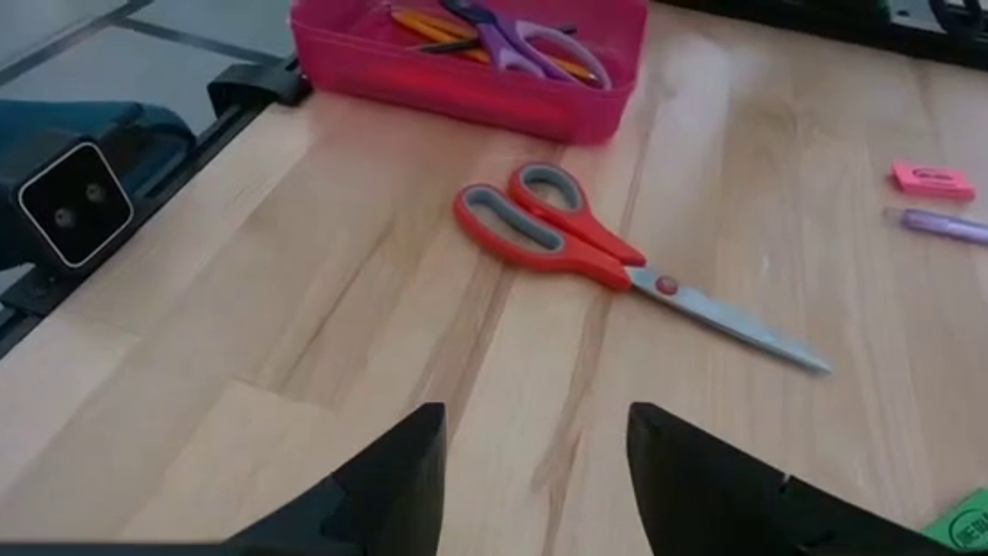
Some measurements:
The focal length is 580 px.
Prompt: Straight-line distance, gripper fingertips to the scissors at (574, 247), in centimetres? Return JSON.
Response: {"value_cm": 18.9}

Prompt: I need to line up with the small green eraser at (979, 526). How far sideways, in centimetres? Return JSON. Use signs: + is right.
Response: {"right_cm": 17.5}

Prompt: What forward advance puts the fingertips level with the small green eraser at (979, 526), in centimetres? Return JSON.
Response: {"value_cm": 7.7}

